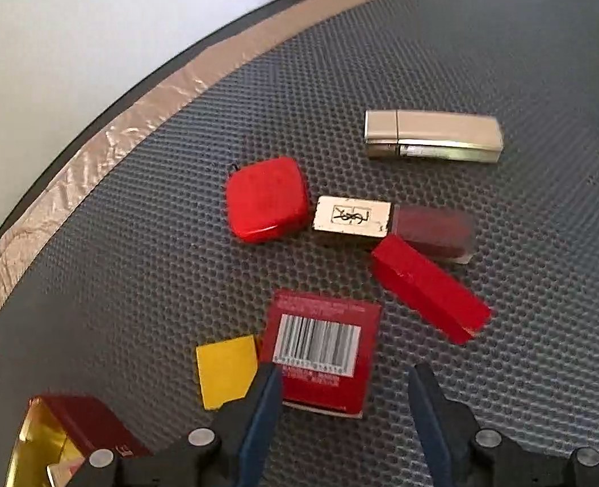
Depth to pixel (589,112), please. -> 20.2 cm
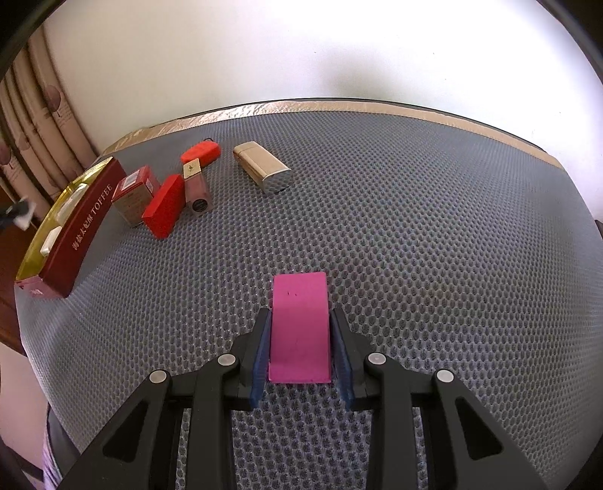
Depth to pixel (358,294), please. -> 14.8 cm
